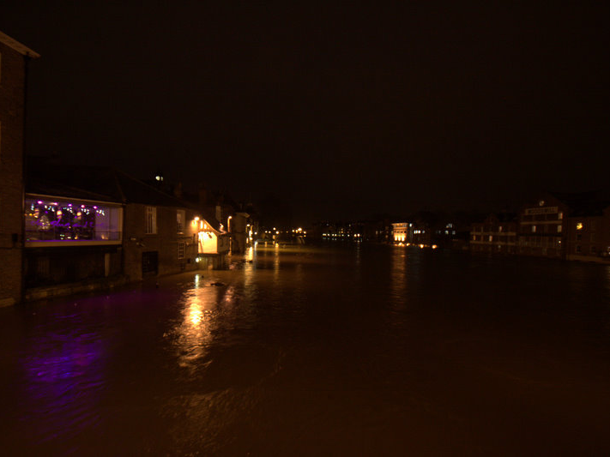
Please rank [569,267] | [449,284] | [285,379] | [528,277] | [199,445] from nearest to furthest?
1. [199,445]
2. [285,379]
3. [449,284]
4. [528,277]
5. [569,267]

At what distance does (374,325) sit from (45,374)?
1112 centimetres

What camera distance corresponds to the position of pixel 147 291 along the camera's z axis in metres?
19.9

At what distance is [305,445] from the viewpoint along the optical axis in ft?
19.6

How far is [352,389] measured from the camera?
825cm

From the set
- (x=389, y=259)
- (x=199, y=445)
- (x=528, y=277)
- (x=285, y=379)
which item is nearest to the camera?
(x=199, y=445)

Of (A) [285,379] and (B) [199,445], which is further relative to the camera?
(A) [285,379]

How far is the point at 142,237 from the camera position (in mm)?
23289

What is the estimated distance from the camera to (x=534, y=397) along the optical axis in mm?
8250

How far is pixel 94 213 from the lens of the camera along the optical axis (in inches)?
862

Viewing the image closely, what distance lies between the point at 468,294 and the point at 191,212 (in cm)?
2259

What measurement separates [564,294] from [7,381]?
30015mm

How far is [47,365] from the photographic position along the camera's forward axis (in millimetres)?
9011

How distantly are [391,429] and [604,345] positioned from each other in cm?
1094

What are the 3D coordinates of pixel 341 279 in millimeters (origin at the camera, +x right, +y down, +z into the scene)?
(2929, 4242, 28774)

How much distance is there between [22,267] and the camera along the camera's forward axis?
50.6 feet

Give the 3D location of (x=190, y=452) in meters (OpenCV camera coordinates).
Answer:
(-1.87, 3.66, 5.63)

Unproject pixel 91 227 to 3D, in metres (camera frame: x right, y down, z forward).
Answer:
(-13.31, -0.05, 21.21)

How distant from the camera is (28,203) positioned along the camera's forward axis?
18339mm

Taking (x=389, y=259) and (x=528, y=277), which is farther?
(x=389, y=259)

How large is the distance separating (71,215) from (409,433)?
71.2 ft

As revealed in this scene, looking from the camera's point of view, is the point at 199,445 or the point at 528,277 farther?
the point at 528,277

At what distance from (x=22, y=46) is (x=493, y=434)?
21666 millimetres
